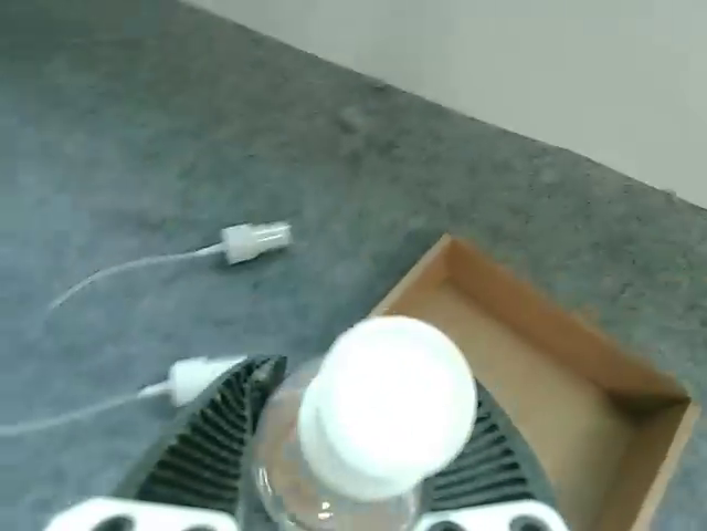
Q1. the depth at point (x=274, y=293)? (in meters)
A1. About 0.312m from the camera.

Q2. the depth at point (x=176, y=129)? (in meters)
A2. About 0.380m from the camera.

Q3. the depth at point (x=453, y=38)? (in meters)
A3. About 0.352m from the camera.

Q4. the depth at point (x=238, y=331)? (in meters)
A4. About 0.298m from the camera.

